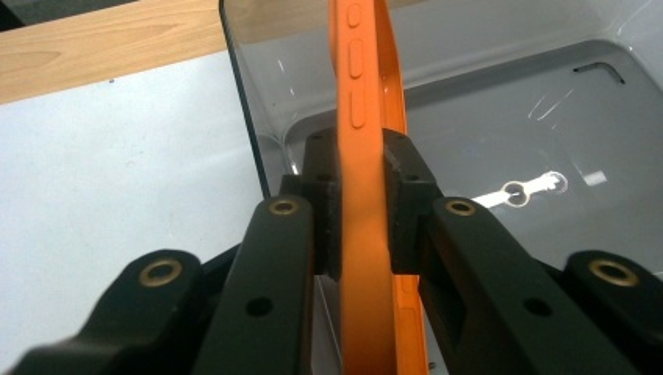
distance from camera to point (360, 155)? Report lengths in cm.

9.5cm.

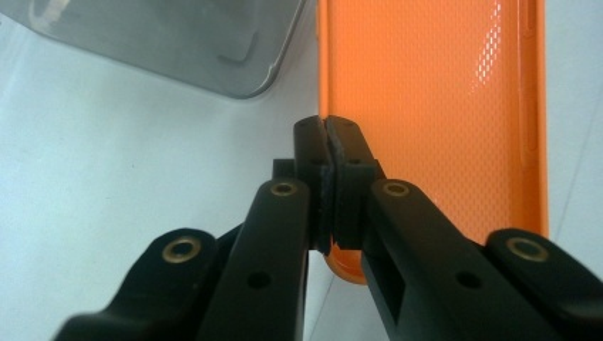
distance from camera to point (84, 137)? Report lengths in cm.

17.7cm.

